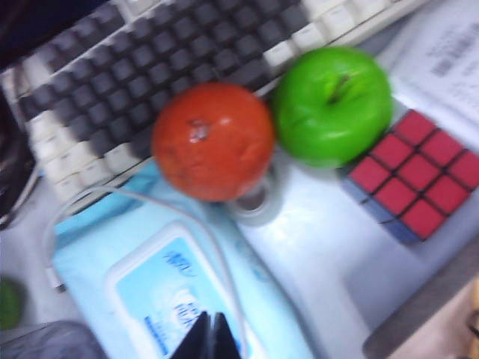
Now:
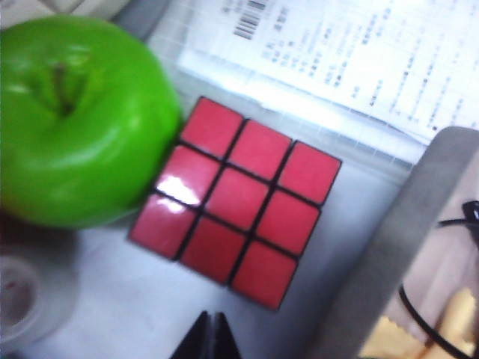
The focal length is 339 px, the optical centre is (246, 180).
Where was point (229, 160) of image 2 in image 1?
[419, 149]
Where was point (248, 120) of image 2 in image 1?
[438, 129]
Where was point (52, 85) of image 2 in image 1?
[332, 85]
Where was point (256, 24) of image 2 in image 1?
[448, 68]
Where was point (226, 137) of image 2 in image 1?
[421, 136]
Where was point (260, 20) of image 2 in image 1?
[452, 66]
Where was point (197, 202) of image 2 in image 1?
[393, 167]
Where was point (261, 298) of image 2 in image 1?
[417, 230]
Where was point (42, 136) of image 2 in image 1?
[322, 110]
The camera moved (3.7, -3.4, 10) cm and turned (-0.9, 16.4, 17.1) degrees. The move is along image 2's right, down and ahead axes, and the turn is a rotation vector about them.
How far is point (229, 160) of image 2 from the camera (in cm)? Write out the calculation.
In image 1: (419, 149)
Lens distortion: small
Without the rotation = (419, 149) rotated by (0.9, -16.4, -17.1) degrees = (296, 115)
Parallax in x = 296 − 229 = 67 px
Pixels from centre = 296 − 246 = 50 px
Depth = (focal length × move right − pixels from centre × move ahead) / parallax = (339 × 3.7 − 50 × 10) / 67 = (1254.3 − 500) / 67 = 754.3 / 67 = 11.3 cm
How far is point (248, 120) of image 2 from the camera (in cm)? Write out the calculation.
In image 1: (438, 129)
Lens distortion: small
Without the rotation = (438, 129) rotated by (0.9, -16.4, -17.1) degrees = (306, 94)
Parallax in x = 306 − 248 = 58 px
Pixels from centre = 306 − 246 = 60 px
Depth = (focal length × move right − pixels from centre × move ahead) / parallax = (339 × 3.7 − 60 × 10) / 58 = (1254.3 − 600) / 58 = 654.3 / 58 = 11.3 cm
